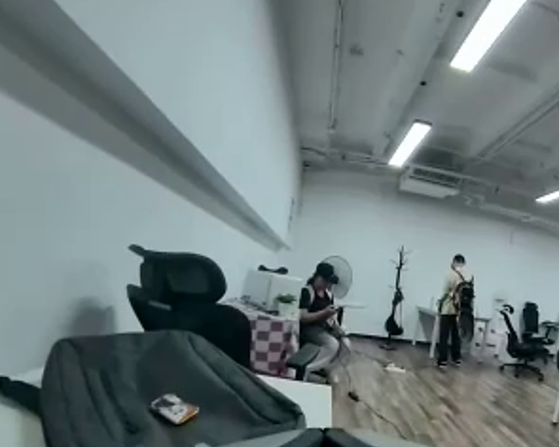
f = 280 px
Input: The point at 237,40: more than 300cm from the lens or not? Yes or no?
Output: no
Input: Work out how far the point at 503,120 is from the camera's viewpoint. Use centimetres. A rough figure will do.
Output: Roughly 313cm from the viewpoint.
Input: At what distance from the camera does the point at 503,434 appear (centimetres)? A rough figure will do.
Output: 137cm, roughly.
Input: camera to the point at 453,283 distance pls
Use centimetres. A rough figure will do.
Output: Estimated at 312cm.
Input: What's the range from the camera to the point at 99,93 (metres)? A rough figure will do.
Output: Somewhere near 0.83m.
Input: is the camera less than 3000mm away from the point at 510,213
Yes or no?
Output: no
